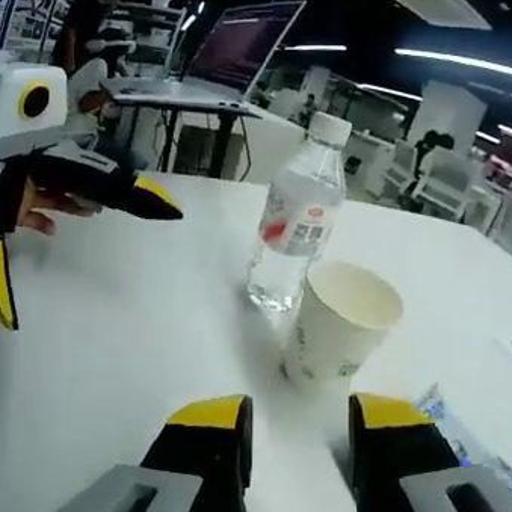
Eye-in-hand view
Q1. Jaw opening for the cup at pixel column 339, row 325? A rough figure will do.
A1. 56 millimeters

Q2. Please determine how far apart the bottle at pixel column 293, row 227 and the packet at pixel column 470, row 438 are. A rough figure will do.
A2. 226 millimeters

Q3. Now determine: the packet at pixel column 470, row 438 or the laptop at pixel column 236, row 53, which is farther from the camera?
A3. the laptop

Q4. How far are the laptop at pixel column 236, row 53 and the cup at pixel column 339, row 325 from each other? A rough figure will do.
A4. 620 millimeters

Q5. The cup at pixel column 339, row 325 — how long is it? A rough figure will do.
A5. 84 millimeters

